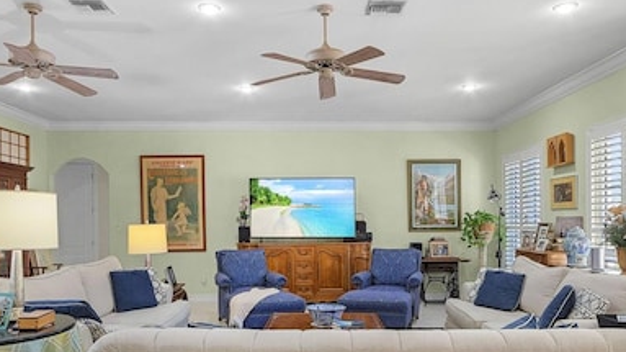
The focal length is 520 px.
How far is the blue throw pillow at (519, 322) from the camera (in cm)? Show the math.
Opposite edges: (502, 327), (538, 326)
Real span ≈ 20.6 cm
Span in pixels = √((538 - 502)² + (327 - 326)²) = 36 px
Distance from the camera = focal length · real span / span in pixels = 520 · 20.6 / 36 = 297.6 cm
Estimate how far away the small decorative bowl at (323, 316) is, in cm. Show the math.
Opposite edges: (306, 310), (345, 310)
Real span ≈ 29.5 cm
Span in pixels = 345 - 306 = 39 px
Distance from the camera = focal length · real span / span in pixels = 520 · 29.5 / 39 = 393.3 cm
